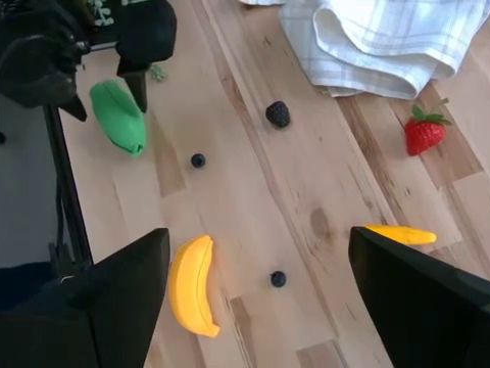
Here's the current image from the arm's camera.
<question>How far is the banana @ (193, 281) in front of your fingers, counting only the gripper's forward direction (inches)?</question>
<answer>6.5 inches</answer>
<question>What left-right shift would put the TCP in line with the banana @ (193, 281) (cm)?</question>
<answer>left 4.8 centimeters</answer>
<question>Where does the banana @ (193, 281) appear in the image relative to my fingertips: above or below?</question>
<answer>below</answer>
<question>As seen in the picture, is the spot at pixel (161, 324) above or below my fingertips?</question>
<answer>below</answer>
